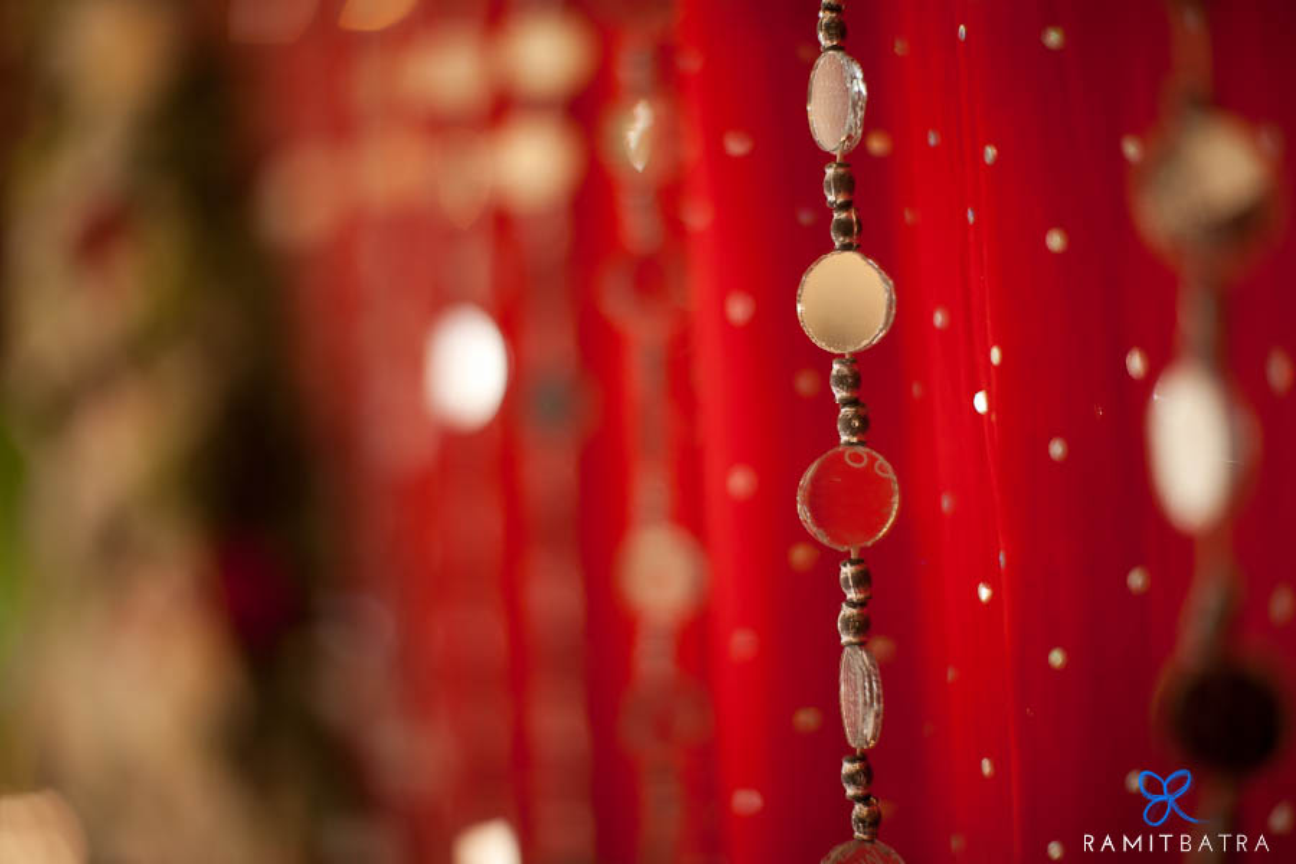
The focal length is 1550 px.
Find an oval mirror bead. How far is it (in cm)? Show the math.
Position in the image: (1191, 447)
Opposite edges: (1187, 362), (1198, 532)
Size in the image = sqrt((1198 - 1187)^2 + (532 - 362)^2) = 170 px
True size: about 2.5 cm
Depth = focal length * true size / size in the image = 1550 * 2.5 / 170 = 22.8 cm
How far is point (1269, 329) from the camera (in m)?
0.336
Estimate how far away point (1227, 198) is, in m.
0.217
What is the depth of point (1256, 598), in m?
0.334
